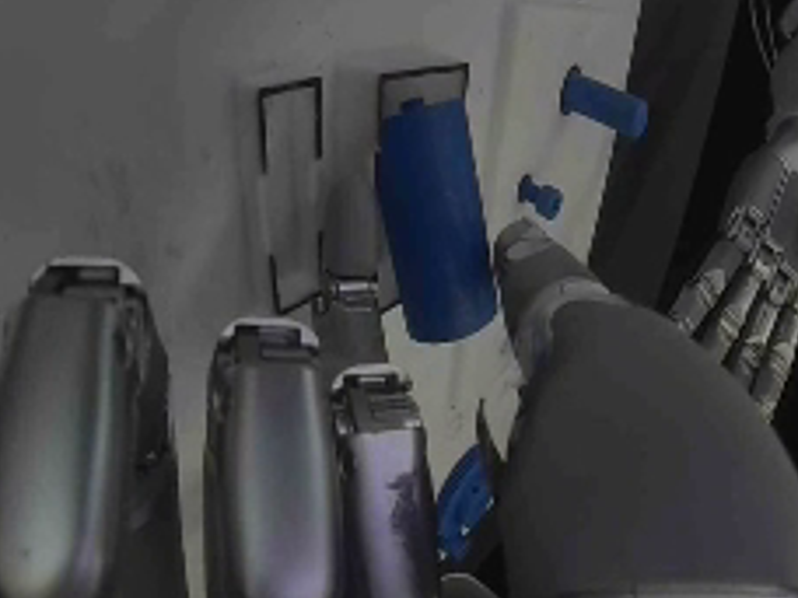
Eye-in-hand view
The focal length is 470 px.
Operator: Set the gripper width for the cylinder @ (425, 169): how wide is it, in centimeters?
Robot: Somewhere near 2.8 cm.
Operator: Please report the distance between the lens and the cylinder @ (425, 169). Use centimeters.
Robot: Depth: 13.2 cm.
